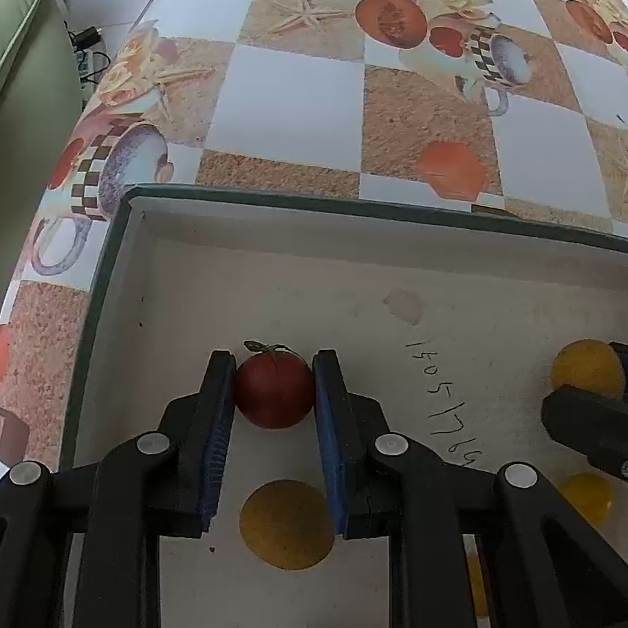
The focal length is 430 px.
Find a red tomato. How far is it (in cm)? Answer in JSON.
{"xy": [273, 390], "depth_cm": 10.9}
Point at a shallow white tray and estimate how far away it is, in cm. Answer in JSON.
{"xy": [409, 213], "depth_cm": 11.6}
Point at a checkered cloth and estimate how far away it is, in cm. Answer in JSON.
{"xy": [307, 106], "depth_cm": 17.5}
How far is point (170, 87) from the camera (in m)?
0.175
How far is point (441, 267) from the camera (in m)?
0.138
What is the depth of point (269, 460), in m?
0.117
